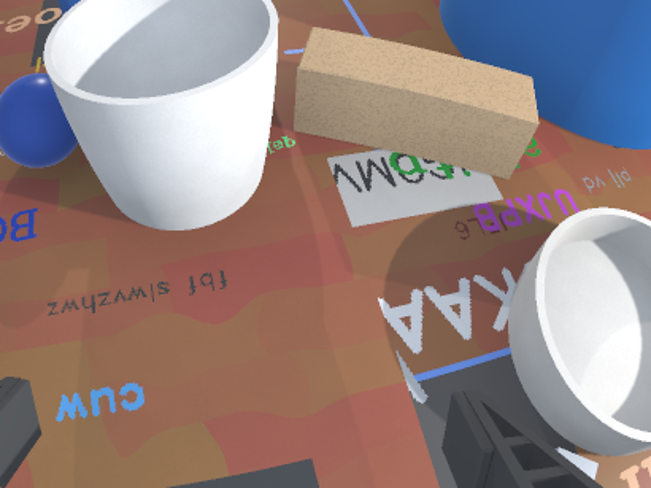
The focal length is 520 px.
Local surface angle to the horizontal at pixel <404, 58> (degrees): 0 deg
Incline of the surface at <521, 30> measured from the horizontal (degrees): 87 deg
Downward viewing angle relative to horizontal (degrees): 58 deg
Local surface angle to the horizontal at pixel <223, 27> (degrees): 87 deg
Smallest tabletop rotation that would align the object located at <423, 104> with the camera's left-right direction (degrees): 11 deg
